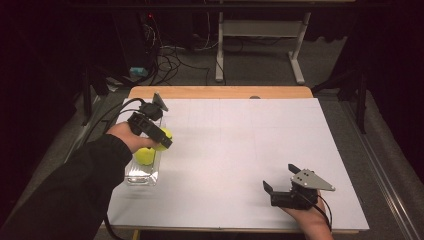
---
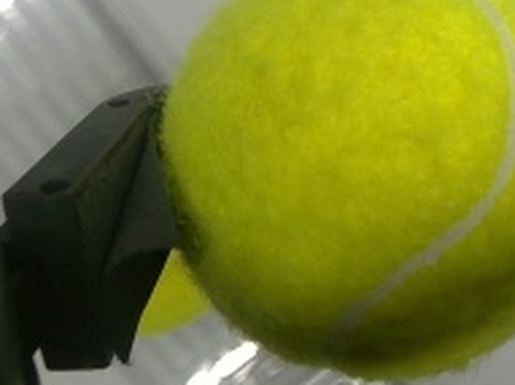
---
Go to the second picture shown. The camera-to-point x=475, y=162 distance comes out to 75 millimeters.
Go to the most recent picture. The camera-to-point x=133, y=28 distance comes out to 226 millimeters.
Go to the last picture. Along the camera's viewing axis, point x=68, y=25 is 227 millimeters out.
